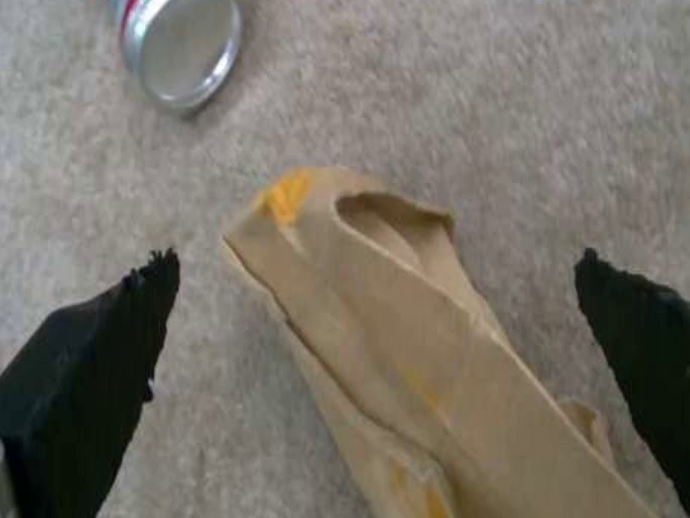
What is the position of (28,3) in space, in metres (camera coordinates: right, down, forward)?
(-0.184, -0.112, 0.286)

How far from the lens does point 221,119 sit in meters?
0.211

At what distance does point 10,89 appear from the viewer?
0.899 ft

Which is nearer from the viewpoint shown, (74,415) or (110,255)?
(74,415)

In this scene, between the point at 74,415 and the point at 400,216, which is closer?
the point at 74,415

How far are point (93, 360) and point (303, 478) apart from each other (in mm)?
95

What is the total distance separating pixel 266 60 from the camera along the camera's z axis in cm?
20.9

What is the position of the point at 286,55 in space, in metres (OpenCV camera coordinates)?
(-0.024, -0.063, 0.205)

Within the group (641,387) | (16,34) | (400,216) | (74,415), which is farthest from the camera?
(16,34)

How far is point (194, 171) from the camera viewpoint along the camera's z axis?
0.692 ft

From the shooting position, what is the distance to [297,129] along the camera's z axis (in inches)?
7.75

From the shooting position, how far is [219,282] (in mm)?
195

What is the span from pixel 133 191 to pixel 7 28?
0.145 metres

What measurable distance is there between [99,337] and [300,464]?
3.68 inches

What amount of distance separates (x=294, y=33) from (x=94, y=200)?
4.38 inches

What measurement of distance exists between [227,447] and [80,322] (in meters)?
0.097

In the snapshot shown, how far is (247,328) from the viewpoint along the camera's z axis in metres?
0.186

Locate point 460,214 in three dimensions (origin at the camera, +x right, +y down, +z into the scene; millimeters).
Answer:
(39, -11, 167)

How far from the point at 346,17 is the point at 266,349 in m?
0.104

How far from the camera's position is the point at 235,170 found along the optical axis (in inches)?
7.99

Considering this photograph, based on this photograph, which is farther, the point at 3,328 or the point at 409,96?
the point at 3,328

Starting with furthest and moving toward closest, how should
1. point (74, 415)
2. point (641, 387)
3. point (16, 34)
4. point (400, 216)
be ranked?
point (16, 34)
point (400, 216)
point (641, 387)
point (74, 415)

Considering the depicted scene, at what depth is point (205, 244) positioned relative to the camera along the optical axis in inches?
7.90
